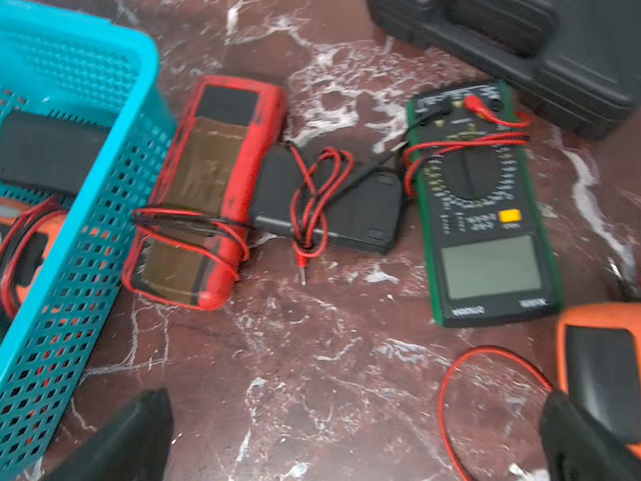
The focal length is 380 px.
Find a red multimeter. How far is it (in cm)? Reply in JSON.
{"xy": [189, 249], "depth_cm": 29.3}
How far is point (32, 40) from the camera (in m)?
0.342
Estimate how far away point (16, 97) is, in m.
0.406
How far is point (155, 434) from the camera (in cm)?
8.9
